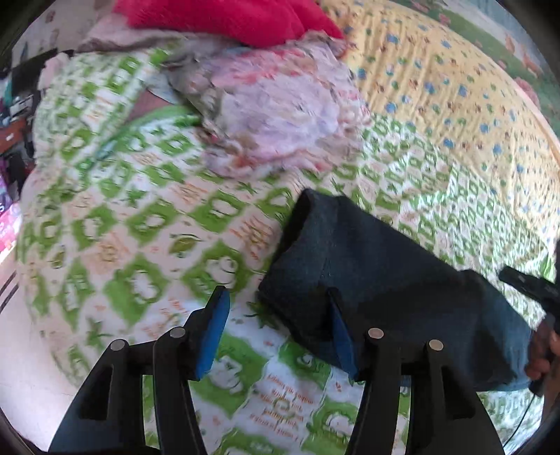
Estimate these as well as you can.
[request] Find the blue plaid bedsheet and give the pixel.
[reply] I can't tell, because I don't see any blue plaid bedsheet.
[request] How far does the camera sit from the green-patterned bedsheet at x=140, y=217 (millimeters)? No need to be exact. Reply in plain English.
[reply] Along the camera's viewing axis, the green-patterned bedsheet at x=140, y=217 is 170 mm out.
